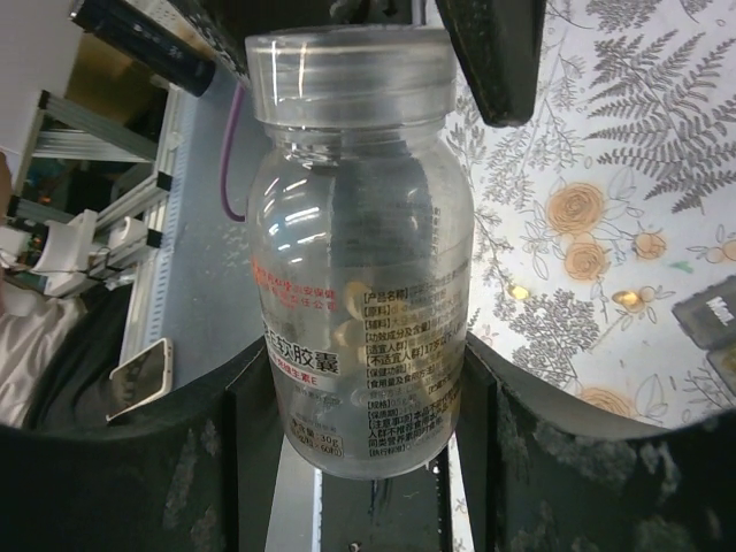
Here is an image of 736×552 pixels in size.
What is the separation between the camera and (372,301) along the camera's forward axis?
0.084 meters

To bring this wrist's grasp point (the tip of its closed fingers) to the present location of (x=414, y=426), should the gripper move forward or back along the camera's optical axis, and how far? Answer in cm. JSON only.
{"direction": "back", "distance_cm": 4.7}

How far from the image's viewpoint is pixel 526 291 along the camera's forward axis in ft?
1.090

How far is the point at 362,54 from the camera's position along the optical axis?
67mm

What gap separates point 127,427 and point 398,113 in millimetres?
66

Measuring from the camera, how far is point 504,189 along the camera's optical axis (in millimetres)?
365

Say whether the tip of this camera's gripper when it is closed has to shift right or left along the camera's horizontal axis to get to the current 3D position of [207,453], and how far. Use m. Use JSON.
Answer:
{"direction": "left", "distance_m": 0.025}

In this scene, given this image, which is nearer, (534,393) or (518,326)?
(534,393)

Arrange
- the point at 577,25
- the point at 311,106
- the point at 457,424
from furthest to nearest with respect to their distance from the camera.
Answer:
the point at 577,25 > the point at 457,424 > the point at 311,106

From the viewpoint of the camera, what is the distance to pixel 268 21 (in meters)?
0.104

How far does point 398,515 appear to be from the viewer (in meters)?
0.348

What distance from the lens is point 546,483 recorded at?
6.4cm

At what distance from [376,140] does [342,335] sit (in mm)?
37

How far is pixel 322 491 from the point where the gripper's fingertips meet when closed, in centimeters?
30.4

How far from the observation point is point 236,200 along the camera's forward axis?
2.038 ft

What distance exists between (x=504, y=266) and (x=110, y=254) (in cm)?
74.3

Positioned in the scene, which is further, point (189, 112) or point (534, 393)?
point (189, 112)

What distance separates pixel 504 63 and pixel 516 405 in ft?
0.199

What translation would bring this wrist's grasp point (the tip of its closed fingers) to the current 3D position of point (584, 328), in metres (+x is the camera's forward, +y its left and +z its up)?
(0.151, -0.144, -0.012)

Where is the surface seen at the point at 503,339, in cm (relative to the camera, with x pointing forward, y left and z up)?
(33.4, -9.7, -4.4)

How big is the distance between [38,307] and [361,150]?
1.099 metres

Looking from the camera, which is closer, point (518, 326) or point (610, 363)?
point (610, 363)

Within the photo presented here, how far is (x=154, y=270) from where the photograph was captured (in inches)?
28.68

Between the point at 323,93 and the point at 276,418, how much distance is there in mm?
86

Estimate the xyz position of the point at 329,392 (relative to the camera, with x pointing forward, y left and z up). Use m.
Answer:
(0.096, 0.009, -0.024)

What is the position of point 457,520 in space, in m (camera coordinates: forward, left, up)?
(0.321, -0.061, -0.172)

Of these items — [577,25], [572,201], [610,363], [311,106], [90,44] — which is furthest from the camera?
[90,44]
